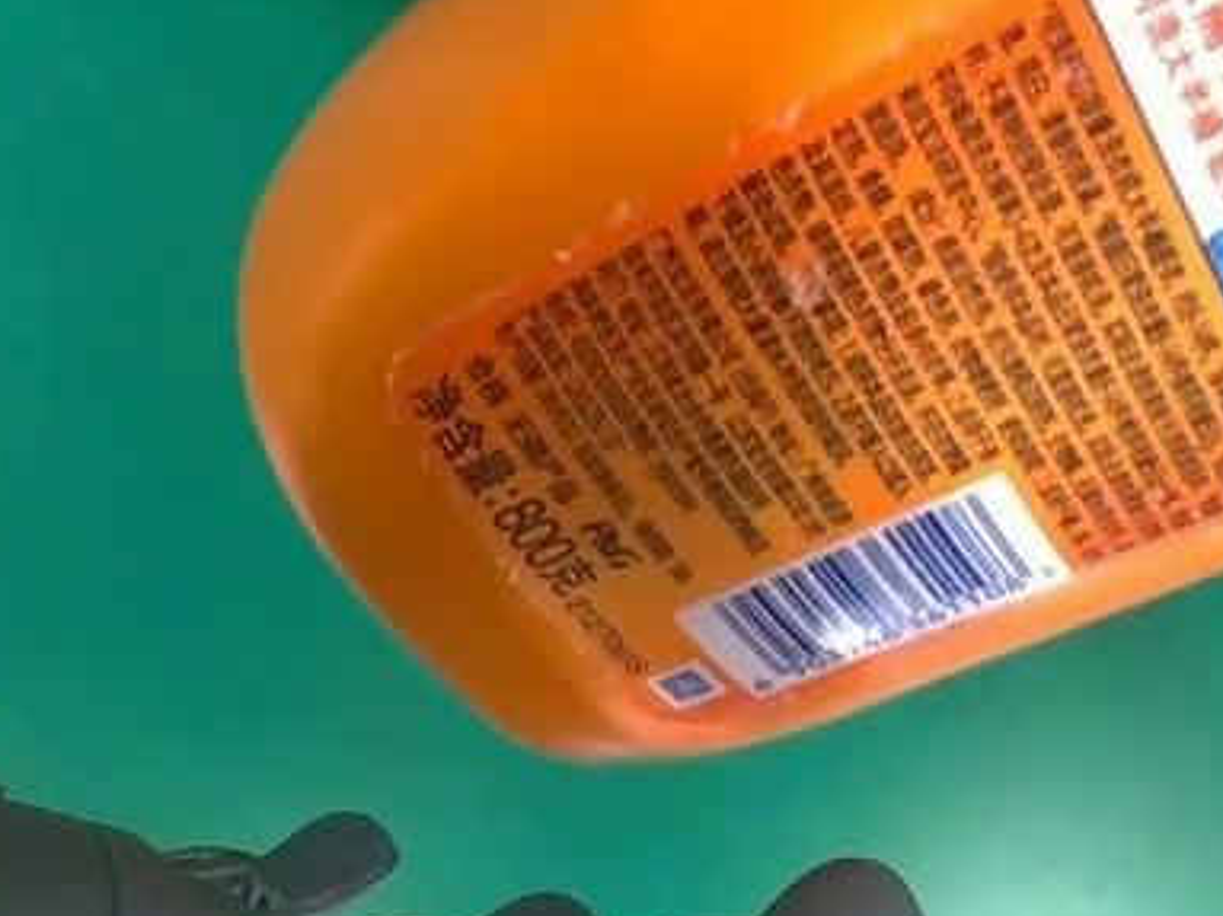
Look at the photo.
(1) Compute the depth of the bottle at (981, 209) in camera coordinates. No need to be exact. Say it as you would aloud.
Solution: Four inches.
